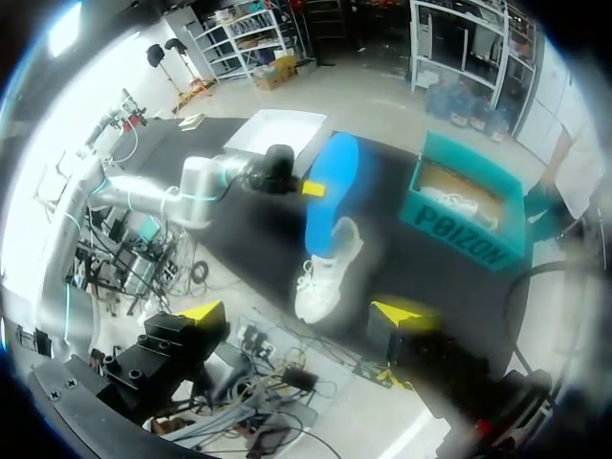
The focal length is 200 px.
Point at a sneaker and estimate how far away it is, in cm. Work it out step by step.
Pixel: (320, 283)
Opposite edges: (304, 321), (348, 218)
Apparent size = sqrt((348 - 304)^2 + (321 - 218)^2) = 112 px
Actual size ≈ 28.1 cm
Depth = focal length * actual size / apparent size = 200 * 28.1 / 112 = 50.2 cm
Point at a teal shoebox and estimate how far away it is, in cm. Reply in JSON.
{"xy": [469, 224], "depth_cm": 36.7}
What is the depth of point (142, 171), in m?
1.200
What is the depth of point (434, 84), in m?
1.394
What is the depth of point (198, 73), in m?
3.233
